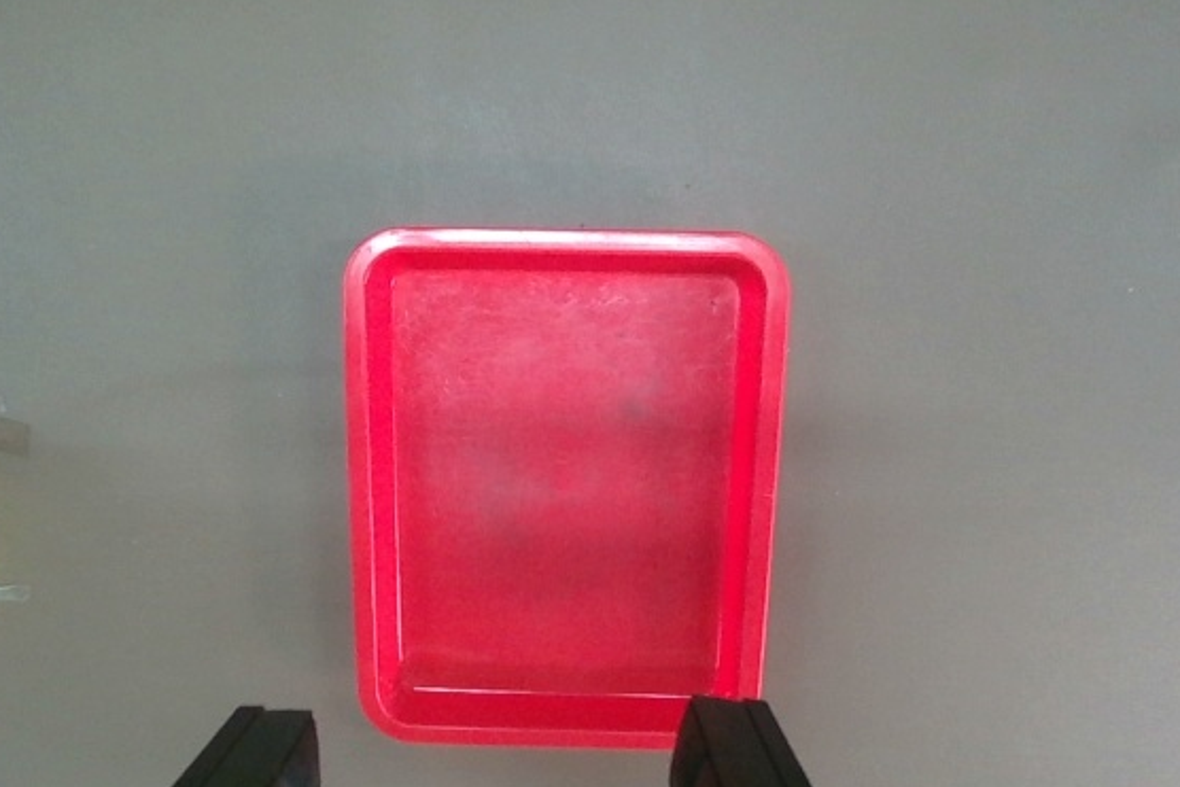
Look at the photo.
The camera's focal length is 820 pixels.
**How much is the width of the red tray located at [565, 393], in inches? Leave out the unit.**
10.3

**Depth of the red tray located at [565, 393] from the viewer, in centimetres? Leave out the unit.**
52.6

